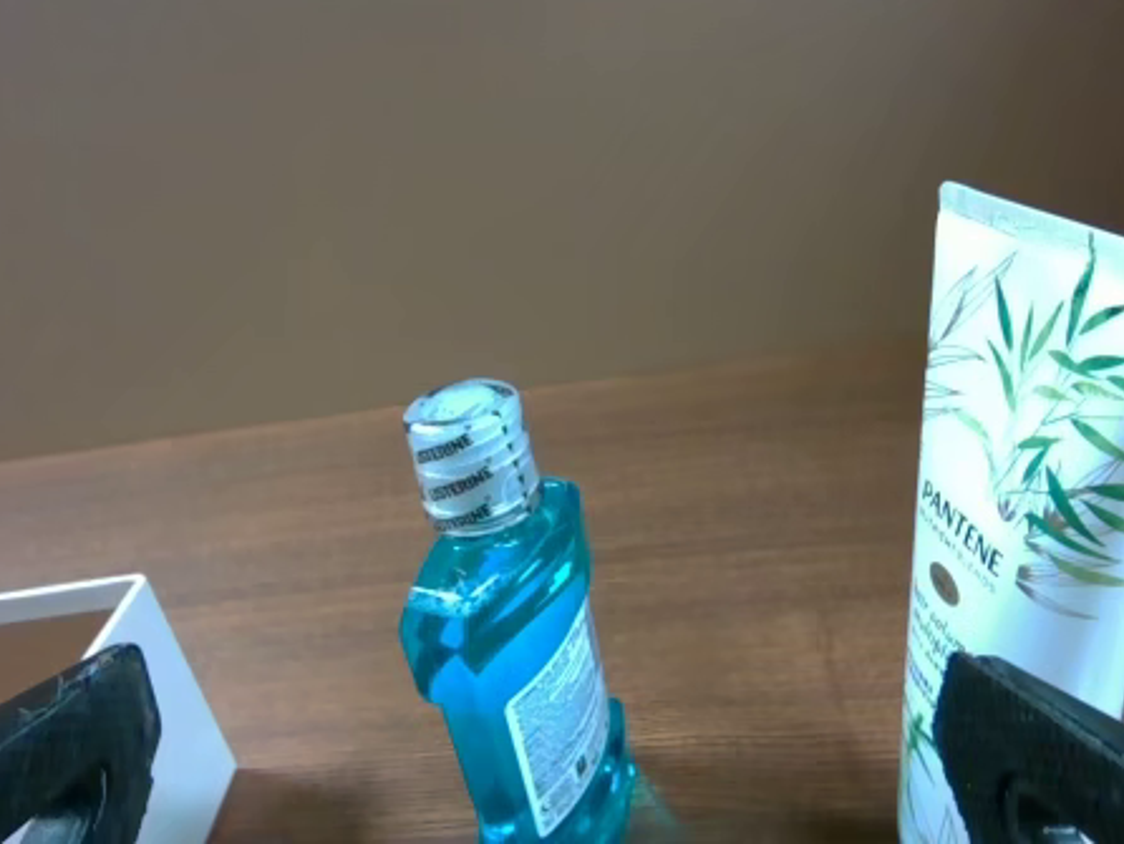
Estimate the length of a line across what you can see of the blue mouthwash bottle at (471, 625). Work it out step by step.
True span ≈ 5.5 cm
Edge pixels: (401, 639), (589, 602)
Span in pixels = √((589 − 401)² + (639 − 602)²) = 192 px
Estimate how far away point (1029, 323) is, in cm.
16.0
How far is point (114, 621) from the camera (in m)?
0.27
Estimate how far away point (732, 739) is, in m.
0.31
